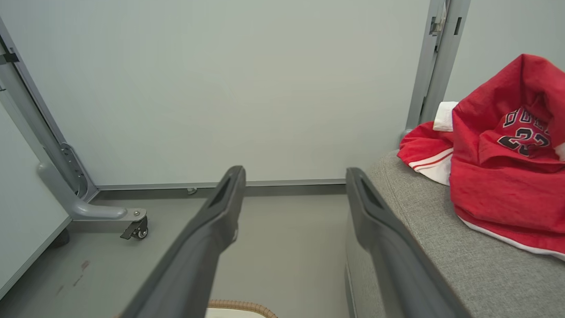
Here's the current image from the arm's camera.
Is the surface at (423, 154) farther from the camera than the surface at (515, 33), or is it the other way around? The more distant is the surface at (515, 33).
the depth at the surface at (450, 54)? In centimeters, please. I'd estimate 56.0 cm.
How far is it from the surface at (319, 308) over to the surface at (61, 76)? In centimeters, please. About 82.6 cm, straight-line.
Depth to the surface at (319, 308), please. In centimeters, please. I'd say 53.1 cm.
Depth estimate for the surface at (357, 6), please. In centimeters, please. Approximately 51.7 cm.
